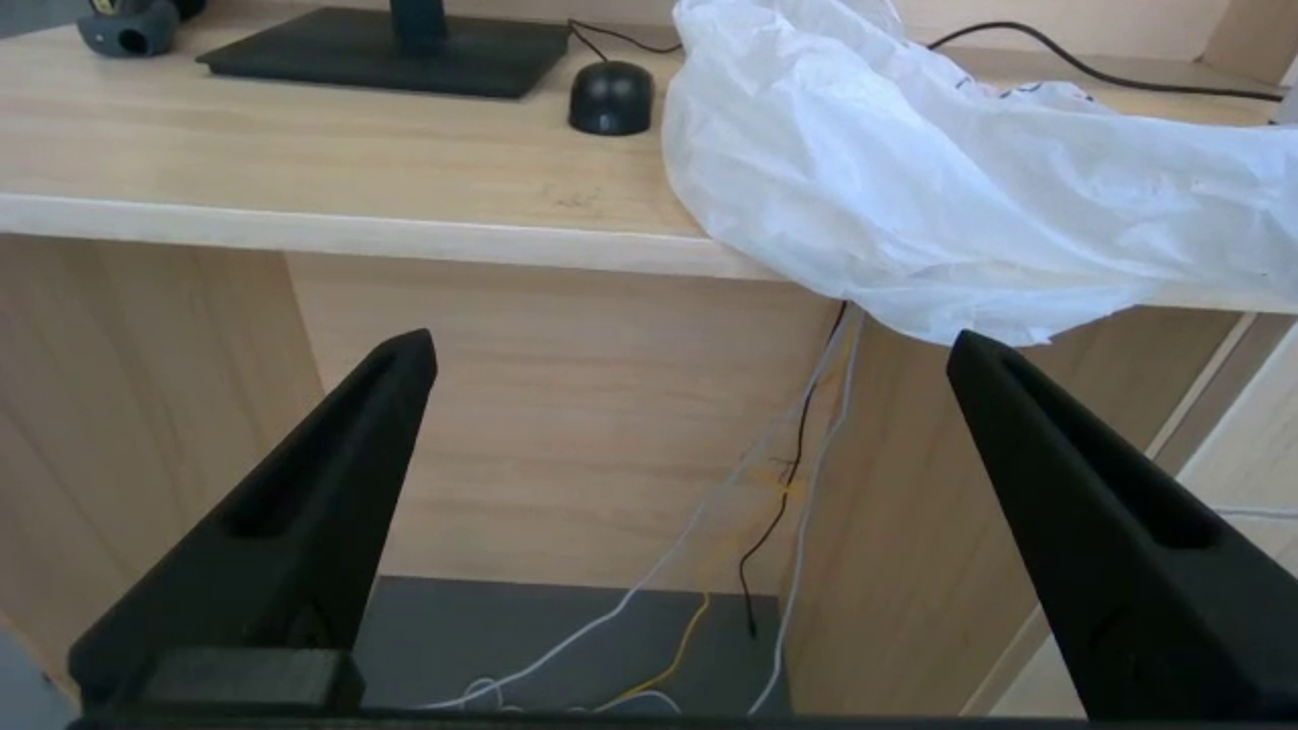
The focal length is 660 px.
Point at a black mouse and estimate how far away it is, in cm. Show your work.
Location: (611, 110)
Opposite edges: (573, 94), (652, 102)
Size in pixels = sqrt((652 - 573)^2 + (102 - 94)^2) = 79 px
Actual size ≈ 4.9 cm
Depth = focal length * actual size / size in pixels = 660 * 4.9 / 79 = 40.9 cm
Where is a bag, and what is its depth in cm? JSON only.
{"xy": [958, 203], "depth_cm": 22.5}
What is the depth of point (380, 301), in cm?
83.5
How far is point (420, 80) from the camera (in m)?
0.45
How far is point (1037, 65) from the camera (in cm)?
53.6
